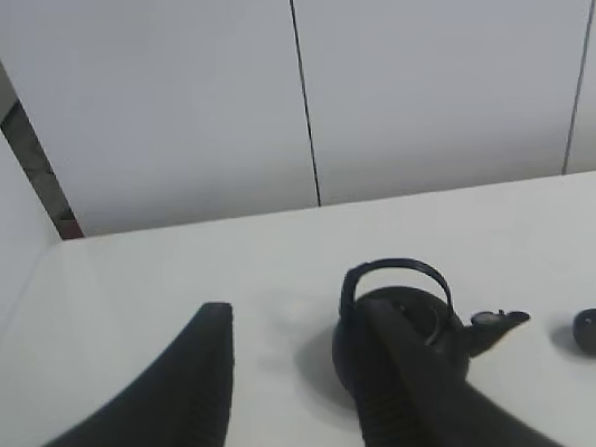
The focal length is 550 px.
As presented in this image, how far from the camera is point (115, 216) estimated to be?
859 millimetres

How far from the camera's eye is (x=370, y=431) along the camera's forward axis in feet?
0.35

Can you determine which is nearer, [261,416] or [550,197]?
[261,416]

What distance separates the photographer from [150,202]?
33.30 inches

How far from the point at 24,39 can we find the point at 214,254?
1.169 feet

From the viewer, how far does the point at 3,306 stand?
68.6 cm

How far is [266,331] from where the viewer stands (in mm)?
629

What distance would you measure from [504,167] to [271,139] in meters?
0.36

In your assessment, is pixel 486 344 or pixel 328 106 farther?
pixel 328 106

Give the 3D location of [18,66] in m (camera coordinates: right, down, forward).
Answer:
(-0.354, -0.199, 0.691)

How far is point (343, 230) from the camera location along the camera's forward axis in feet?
2.45

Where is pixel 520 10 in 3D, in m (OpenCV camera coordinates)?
(0.276, -0.265, 0.683)

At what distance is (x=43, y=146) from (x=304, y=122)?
369mm

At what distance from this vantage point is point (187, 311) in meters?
0.67

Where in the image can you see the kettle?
(342,352)

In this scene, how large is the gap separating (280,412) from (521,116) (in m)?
0.54

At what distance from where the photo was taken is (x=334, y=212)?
0.78 meters

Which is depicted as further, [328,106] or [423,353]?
[328,106]
